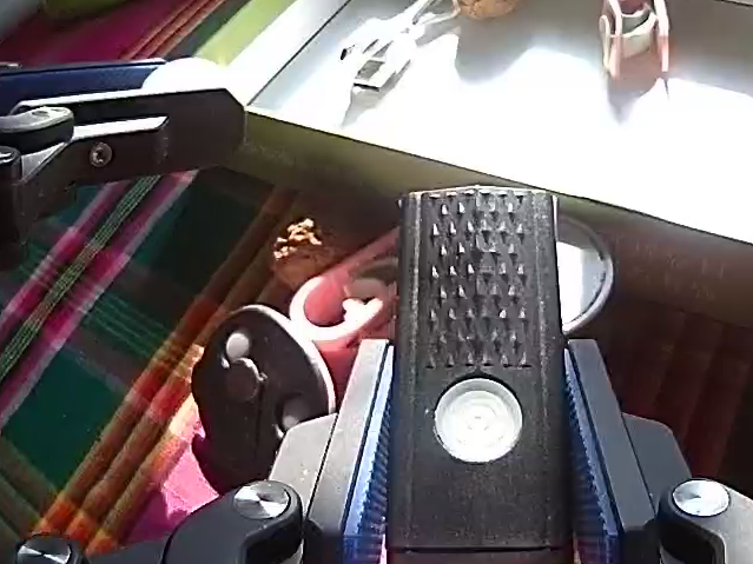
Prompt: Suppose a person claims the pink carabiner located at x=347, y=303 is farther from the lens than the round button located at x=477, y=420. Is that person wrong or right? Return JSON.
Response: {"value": "right"}

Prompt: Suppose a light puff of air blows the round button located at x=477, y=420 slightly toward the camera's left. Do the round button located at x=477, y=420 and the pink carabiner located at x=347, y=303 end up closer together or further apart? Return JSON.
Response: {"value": "closer together"}

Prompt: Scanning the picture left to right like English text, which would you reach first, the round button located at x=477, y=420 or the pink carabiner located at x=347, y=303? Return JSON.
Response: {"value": "the pink carabiner"}

